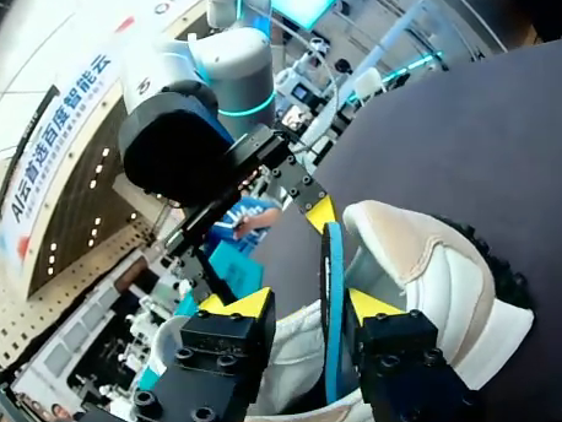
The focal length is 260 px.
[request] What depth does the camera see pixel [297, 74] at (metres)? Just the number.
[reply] 2.594
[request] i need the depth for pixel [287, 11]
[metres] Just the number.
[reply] 1.124
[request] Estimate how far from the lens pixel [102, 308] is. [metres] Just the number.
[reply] 5.059
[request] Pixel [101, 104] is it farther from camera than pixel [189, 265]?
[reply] Yes.
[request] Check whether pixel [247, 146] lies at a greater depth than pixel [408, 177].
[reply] No.
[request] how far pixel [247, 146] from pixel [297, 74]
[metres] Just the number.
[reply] 2.823
